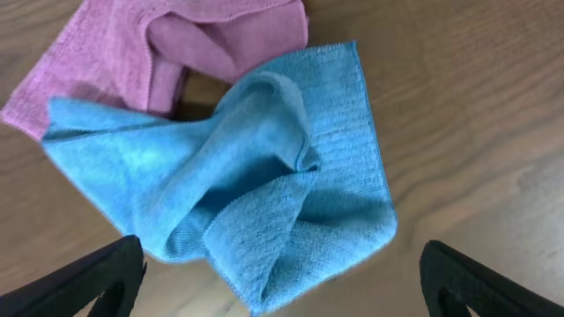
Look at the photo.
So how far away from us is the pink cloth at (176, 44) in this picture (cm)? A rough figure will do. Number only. 20
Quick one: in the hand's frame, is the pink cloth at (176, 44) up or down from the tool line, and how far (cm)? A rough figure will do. up by 6
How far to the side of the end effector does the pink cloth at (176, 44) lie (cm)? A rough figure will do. left by 7
